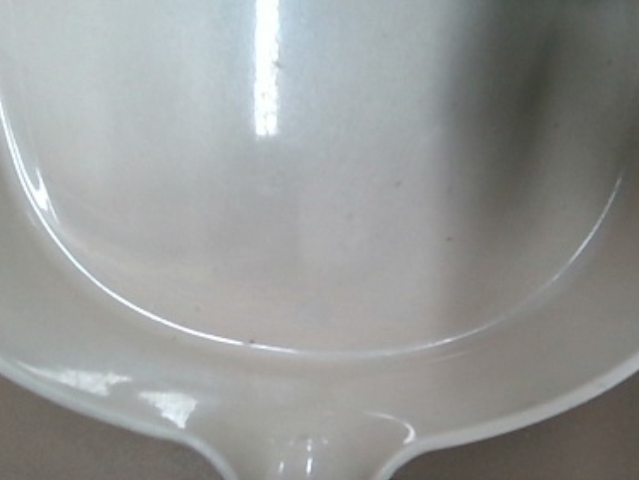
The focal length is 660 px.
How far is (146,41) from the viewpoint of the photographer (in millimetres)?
206

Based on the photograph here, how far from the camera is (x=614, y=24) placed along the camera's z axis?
206mm

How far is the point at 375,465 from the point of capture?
136 millimetres

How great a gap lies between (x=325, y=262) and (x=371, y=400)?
5.3 cm

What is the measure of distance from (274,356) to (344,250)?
0.039m

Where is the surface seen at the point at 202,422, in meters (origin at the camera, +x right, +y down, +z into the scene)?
(-0.026, 0.040, 0.143)

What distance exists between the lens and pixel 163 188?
0.203 m

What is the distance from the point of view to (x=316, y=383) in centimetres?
17.4

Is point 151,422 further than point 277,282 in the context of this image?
No

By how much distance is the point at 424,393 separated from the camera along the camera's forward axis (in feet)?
0.539

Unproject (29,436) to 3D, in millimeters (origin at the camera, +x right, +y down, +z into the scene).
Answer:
(-94, 64, 214)

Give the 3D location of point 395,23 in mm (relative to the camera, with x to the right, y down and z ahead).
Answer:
(23, -66, 207)

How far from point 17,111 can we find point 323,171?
9.3cm

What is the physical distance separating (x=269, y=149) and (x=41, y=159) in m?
0.068

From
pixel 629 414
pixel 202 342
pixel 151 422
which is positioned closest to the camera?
pixel 151 422

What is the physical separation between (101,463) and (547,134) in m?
0.177

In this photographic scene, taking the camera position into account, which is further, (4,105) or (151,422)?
(4,105)

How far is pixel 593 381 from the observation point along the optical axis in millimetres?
140

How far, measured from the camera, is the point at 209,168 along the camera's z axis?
20.4 cm

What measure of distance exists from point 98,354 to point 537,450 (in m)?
0.145

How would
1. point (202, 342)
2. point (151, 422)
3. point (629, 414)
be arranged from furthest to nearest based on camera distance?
point (629, 414), point (202, 342), point (151, 422)

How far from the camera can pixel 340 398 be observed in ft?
0.536

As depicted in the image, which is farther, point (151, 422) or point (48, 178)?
point (48, 178)
